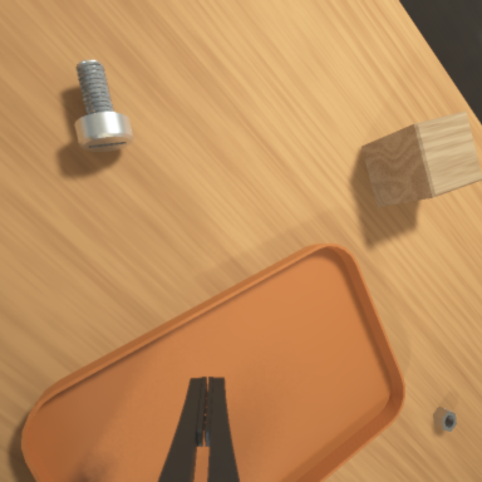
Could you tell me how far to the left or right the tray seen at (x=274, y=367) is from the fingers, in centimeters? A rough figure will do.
Looks like 4 cm to the right.
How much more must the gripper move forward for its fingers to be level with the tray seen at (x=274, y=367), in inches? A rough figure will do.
3 in along the approach axis.
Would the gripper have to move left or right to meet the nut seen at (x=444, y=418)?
That's right.
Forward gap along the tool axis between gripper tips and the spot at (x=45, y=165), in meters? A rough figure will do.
0.08 m.
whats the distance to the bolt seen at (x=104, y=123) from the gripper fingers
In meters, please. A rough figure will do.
About 0.14 m from the bolt seen at (x=104, y=123).
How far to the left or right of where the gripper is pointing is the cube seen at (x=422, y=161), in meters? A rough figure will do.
From here, 0.14 m to the right.
